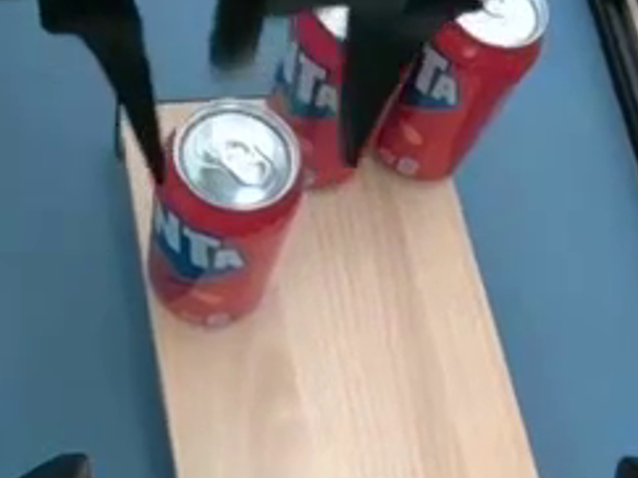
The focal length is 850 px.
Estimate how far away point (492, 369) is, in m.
0.483
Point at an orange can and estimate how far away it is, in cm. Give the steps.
Location: (224, 219)
Opposite edges: (156, 197), (286, 229)
Size in the image = √((286 - 156)² + (229 - 197)²) = 134 px
Actual size ≈ 5.8 cm
Distance = focal length · actual size / size in the image = 850 · 5.8 / 134 = 36.8 cm
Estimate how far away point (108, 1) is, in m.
0.254
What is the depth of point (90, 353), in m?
0.487
